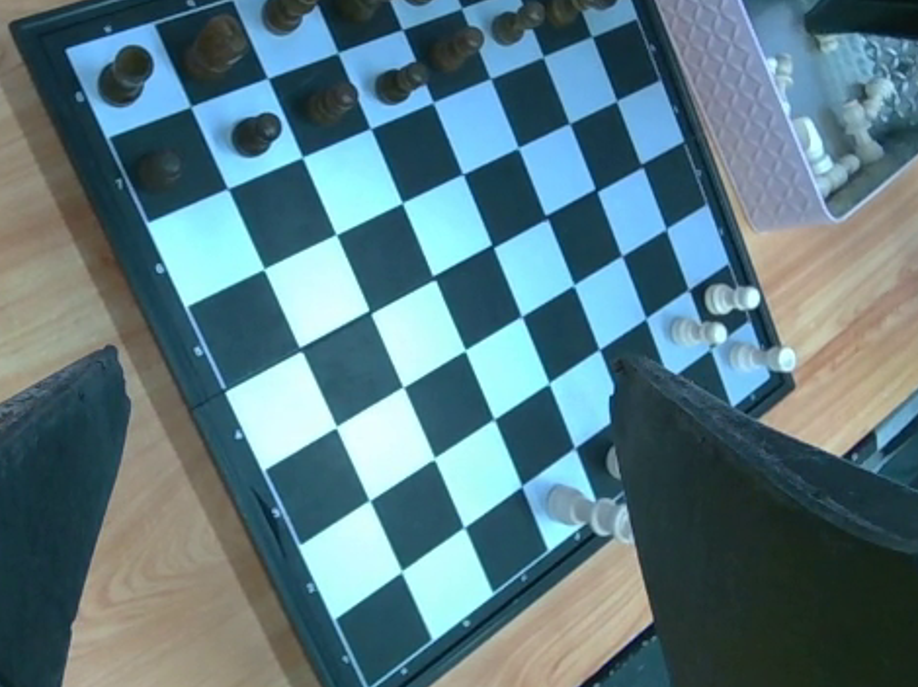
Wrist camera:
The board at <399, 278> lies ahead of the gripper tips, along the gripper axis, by 6.0 inches.
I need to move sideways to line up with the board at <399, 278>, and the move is 0.4 inches right.
